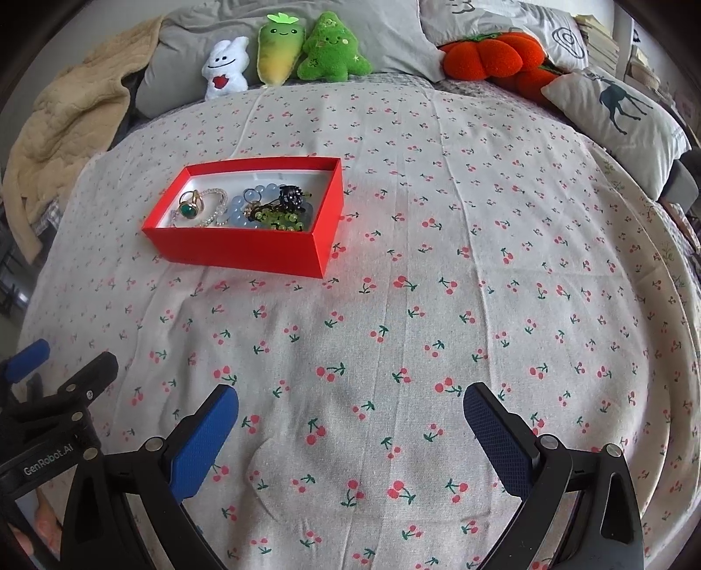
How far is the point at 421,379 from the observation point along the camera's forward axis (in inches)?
6.69

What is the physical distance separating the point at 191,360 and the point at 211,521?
0.12 m

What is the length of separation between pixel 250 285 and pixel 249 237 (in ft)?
0.15

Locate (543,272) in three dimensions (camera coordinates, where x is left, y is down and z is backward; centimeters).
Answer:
(-18.2, -3.5, -20.9)

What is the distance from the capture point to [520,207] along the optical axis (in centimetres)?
25.2

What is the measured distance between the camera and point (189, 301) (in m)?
0.21

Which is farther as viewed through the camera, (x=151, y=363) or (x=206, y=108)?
(x=206, y=108)

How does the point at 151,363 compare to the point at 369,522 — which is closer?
the point at 369,522

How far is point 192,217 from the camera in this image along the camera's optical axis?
211mm

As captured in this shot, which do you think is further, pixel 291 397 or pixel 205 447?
pixel 291 397

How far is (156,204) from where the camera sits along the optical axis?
201 mm

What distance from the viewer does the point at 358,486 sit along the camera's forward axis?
0.444 feet

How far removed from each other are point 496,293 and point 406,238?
9.3 centimetres

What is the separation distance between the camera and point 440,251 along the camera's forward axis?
0.22m

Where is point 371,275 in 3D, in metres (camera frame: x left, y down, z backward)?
(-0.016, -0.027, -0.215)

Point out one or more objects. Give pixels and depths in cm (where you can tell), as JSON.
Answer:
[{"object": "red box", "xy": [246, 252], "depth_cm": 19.9}, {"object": "cloth", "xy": [482, 263], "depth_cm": 21.5}, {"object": "green stone", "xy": [189, 209], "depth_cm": 20.4}, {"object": "deer-print pillow", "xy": [618, 110]}, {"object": "orange cushion", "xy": [495, 55]}]

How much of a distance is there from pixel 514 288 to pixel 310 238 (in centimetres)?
17.2

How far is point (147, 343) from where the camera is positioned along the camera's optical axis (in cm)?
18.9
